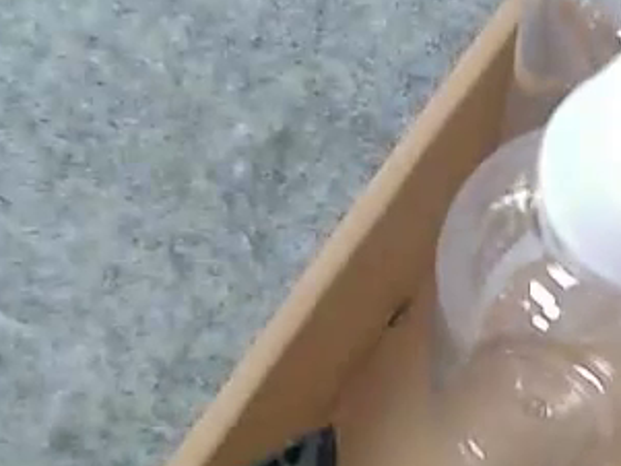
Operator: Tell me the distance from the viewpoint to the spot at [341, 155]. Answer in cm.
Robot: 24.3
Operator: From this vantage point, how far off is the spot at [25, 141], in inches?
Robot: 9.7
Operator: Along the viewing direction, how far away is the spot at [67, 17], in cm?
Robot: 26.2
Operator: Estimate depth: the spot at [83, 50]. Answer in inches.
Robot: 10.1
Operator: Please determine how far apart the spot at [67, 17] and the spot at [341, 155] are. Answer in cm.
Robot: 8.2
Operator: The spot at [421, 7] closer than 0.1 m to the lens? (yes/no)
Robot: no
